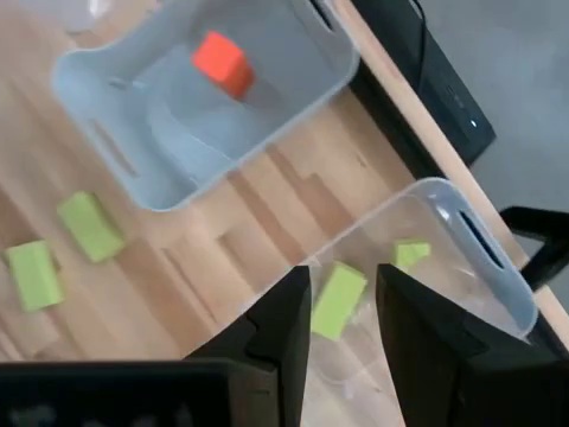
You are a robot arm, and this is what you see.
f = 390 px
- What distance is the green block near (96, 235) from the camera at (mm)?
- about 357 millimeters
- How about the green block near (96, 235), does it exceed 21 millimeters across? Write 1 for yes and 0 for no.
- 1
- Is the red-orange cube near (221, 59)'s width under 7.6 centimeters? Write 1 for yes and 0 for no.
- 1
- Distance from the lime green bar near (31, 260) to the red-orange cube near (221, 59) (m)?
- about 0.259 meters
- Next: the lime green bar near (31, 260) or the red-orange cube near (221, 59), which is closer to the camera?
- the red-orange cube
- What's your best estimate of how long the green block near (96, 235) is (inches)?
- about 2.6 inches
